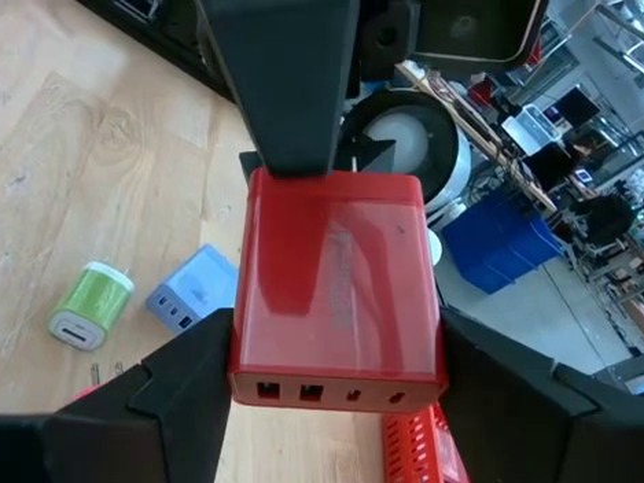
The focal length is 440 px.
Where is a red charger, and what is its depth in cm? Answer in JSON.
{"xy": [337, 345], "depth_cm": 8.8}
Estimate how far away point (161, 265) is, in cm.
29.3
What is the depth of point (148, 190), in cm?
32.6
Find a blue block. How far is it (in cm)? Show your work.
Location: (197, 290)
Edge pixels: (165, 323), (231, 263)
Size in pixels = sqrt((231 - 165)**2 + (323 - 263)**2) = 89 px
Physical size ~ 5.8 cm
Distance from the camera = focal length * physical size / size in pixels = 440 * 5.8 / 89 = 28.7 cm
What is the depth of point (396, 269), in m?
0.097
